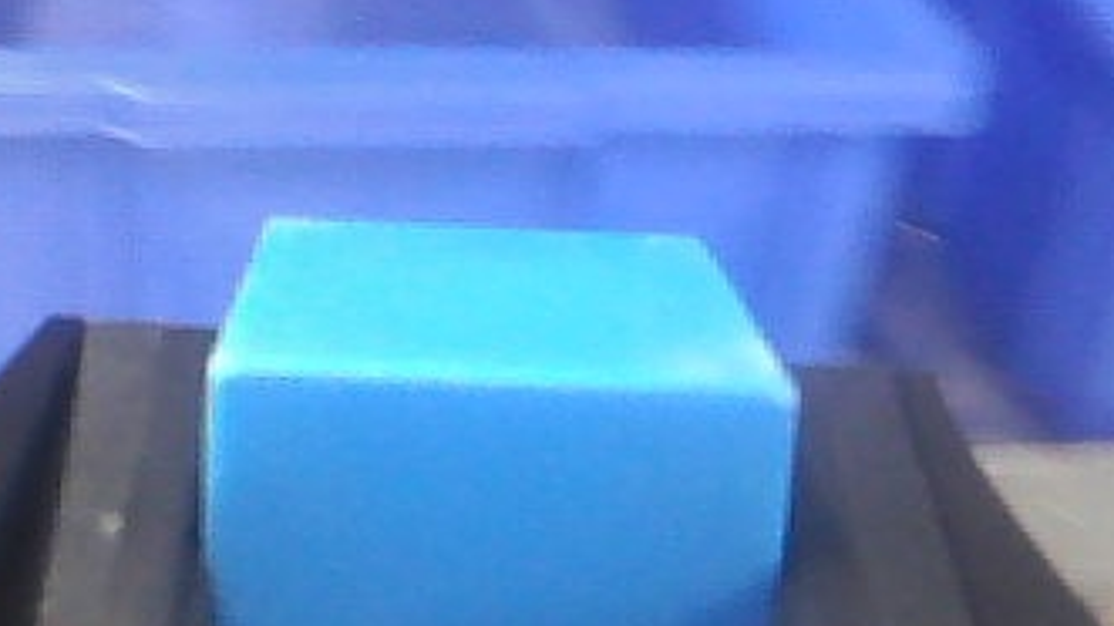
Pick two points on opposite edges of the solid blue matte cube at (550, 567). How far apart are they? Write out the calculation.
Physical span: about 3.4 cm
Endpoints: (207, 555), (775, 575)
Span in pixels = sqrt((775 - 207)^2 + (575 - 555)^2) = 568 px
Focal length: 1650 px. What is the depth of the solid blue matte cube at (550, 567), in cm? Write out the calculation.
Depth = focal length * physical span / span in pixels = 1650 * 3.4 / 568 = 9.9 cm
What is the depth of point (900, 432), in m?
0.106
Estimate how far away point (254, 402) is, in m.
0.097
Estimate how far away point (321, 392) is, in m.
0.096
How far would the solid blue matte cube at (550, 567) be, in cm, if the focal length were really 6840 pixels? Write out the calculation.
Depth = focal length * physical span / span in pixels = 6840 * 3.4 / 568 = 40.9 cm
